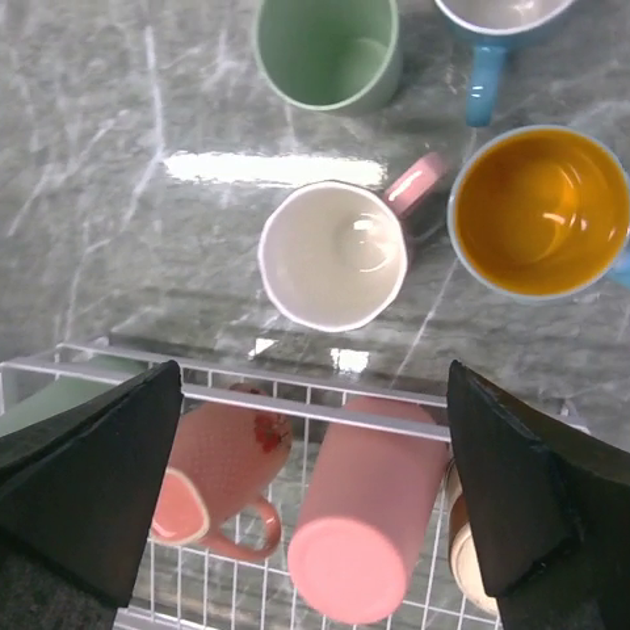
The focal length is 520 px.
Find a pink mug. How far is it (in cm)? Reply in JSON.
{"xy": [364, 517], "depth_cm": 24.5}
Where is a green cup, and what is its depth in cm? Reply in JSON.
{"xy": [326, 53], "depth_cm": 33.9}
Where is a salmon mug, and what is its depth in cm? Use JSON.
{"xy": [335, 243], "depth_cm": 38.4}
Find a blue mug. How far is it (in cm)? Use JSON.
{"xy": [504, 36], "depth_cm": 24.8}
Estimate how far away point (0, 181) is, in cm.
46.1
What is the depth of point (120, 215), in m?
0.437
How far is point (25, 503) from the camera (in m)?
0.071
